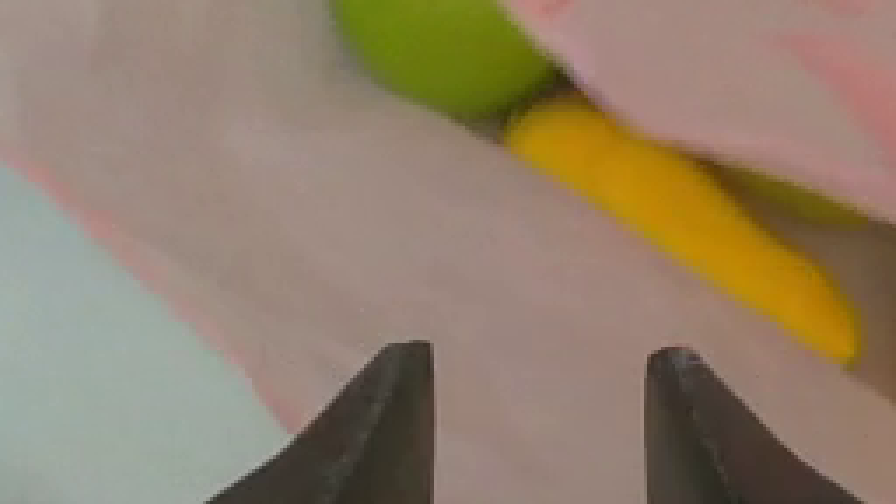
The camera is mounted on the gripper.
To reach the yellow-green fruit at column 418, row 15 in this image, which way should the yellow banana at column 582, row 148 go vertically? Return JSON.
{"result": "up"}

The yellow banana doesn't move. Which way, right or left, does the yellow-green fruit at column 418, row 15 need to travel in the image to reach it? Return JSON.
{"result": "right"}

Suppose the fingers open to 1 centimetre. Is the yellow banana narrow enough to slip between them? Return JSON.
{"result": false}

